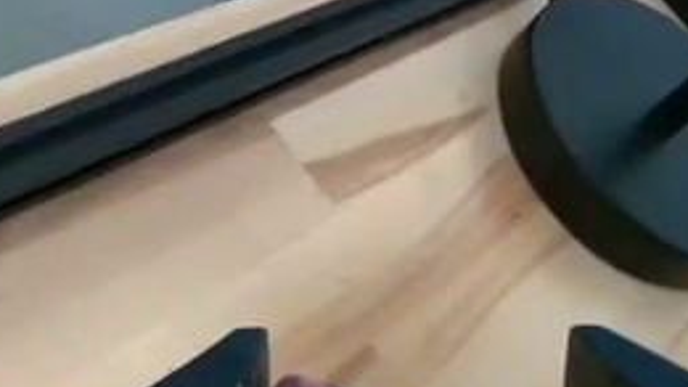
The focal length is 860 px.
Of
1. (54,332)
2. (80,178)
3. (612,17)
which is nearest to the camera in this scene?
(54,332)

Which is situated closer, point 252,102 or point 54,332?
point 54,332

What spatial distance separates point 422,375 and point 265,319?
0.059 meters

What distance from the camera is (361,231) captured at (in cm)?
31.8

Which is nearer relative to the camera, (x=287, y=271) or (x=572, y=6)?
(x=287, y=271)

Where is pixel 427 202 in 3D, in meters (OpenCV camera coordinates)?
(0.033, 0.004, 0.341)

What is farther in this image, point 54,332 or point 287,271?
point 287,271

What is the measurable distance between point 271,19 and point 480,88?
108 mm

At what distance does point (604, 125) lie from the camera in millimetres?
376

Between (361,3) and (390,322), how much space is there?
139mm

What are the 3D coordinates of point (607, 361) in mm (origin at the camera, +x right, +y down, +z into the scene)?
(29, 18, 92)

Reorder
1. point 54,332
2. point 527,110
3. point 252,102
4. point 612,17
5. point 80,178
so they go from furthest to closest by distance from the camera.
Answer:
point 612,17 > point 527,110 > point 252,102 > point 80,178 > point 54,332

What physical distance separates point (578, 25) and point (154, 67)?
0.694 feet

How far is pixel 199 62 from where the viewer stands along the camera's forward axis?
0.308 metres

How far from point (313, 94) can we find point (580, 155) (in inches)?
4.54

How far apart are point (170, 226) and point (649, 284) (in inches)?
8.47

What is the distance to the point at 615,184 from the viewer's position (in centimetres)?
36.0

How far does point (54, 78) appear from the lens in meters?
0.279

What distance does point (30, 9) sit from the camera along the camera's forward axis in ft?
4.422

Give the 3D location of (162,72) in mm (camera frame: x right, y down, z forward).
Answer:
(-63, -41, 298)

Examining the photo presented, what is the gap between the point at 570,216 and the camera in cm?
36.5

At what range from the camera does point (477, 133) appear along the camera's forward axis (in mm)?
375

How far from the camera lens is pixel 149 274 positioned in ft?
0.884
